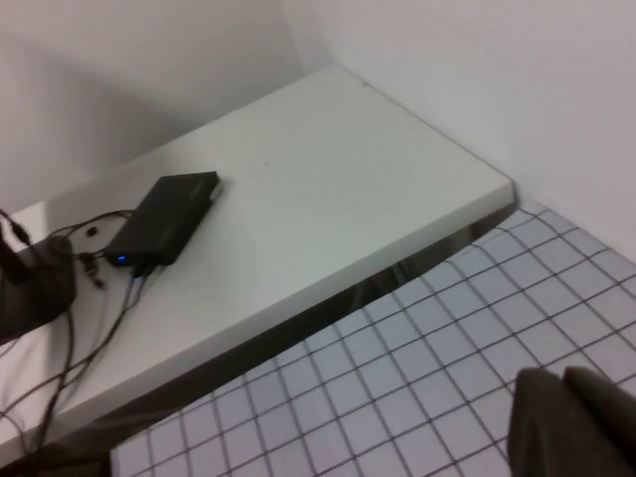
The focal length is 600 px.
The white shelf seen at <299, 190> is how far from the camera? About 36.5 inches.
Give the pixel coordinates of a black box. <164, 220>
